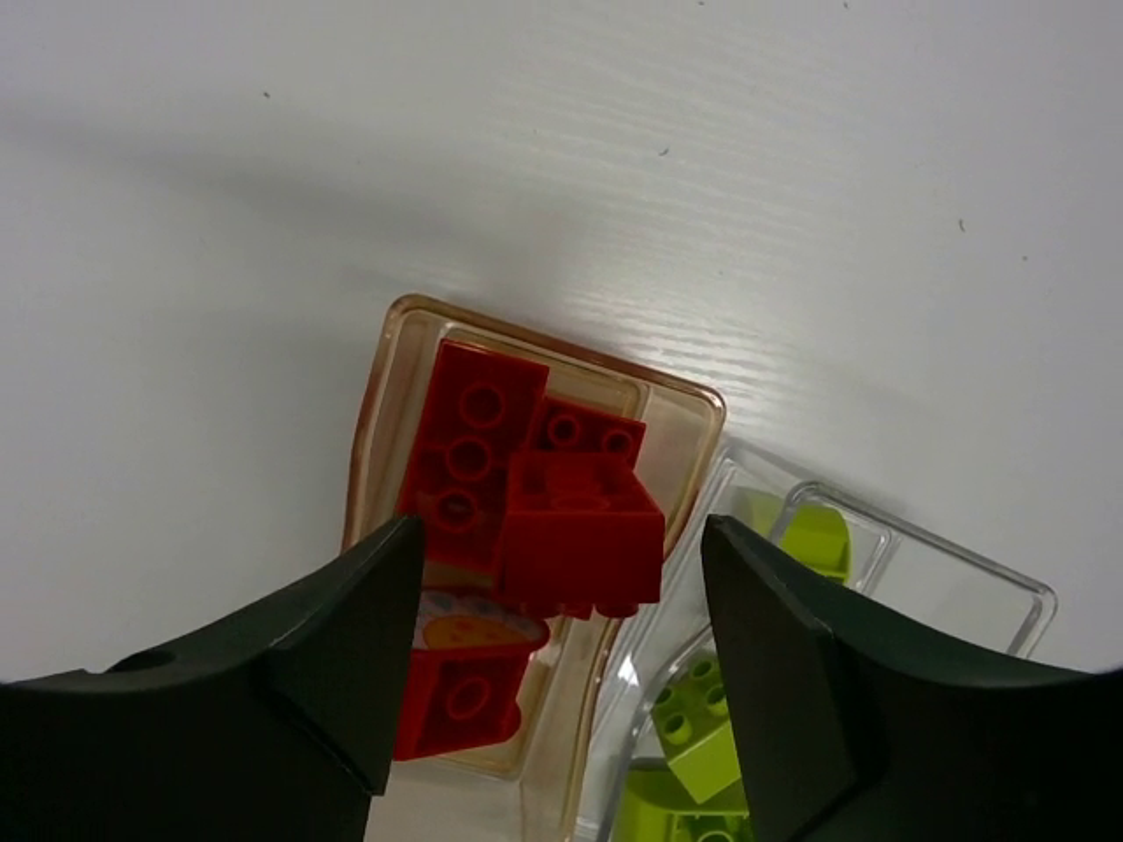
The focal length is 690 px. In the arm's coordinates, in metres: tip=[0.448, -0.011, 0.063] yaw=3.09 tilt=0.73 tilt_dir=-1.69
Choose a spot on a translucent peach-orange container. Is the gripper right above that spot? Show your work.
Translucent peach-orange container: pixel (374, 430)
Spot straight below the gripper: (561, 529)
Gap right in the image ≈ -0.056 m
Gap up in the image ≈ 0.013 m
Image right, in the arm's axes = (cos(yaw), sin(yaw)) = (cos(3.09), sin(3.09)) = (-0.999, 0.052)
Image up, in the arm's axes = (-sin(yaw), cos(yaw)) = (-0.052, -0.999)
Move = gap right × image right + gap up × image up = -0.056 × (-0.999, 0.052) + 0.013 × (-0.052, -0.999) = (0.055, -0.016) m
Target = tip + move = (0.448, -0.011) + (0.055, -0.016) = (0.503, -0.027) m
Length of the move = √(0.055² + (-0.016)²) = 0.057 m
Lined up (within 0.02 m)? 0.057 ≥ 0.02, so no
